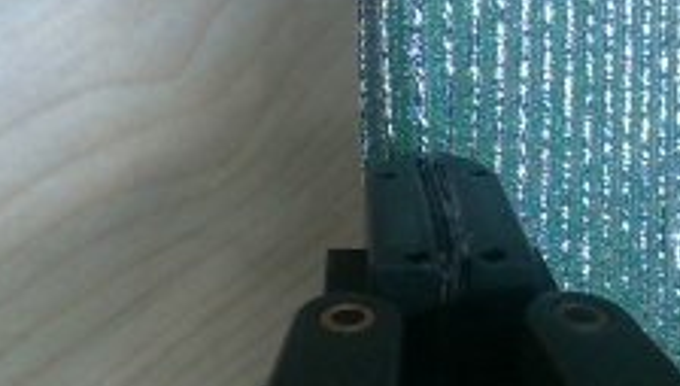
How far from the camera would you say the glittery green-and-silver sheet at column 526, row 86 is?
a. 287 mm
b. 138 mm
b.
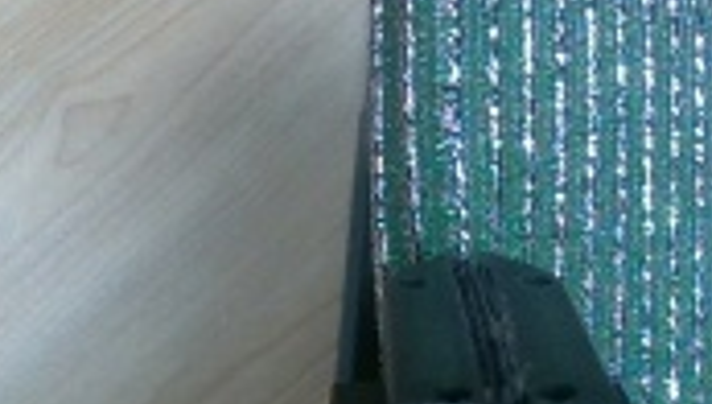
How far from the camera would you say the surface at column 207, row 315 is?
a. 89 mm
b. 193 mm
b.
